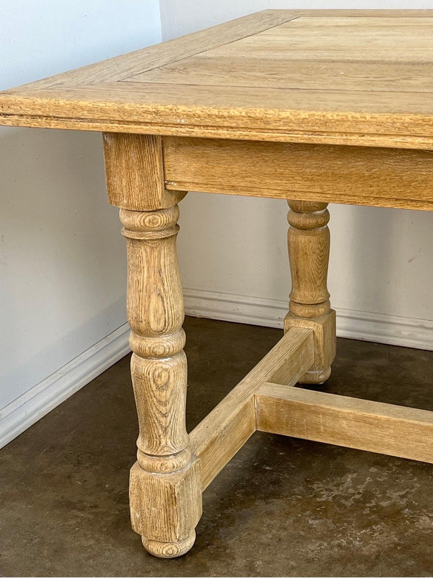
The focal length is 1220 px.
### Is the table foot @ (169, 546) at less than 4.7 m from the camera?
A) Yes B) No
A

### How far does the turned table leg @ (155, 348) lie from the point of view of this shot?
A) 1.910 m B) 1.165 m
A

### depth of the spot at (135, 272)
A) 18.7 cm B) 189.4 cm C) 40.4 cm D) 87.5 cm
B

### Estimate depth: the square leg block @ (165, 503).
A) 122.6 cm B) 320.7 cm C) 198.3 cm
C

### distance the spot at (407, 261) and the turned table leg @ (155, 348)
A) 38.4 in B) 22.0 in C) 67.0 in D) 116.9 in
A

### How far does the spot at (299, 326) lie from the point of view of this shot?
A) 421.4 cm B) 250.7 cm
B

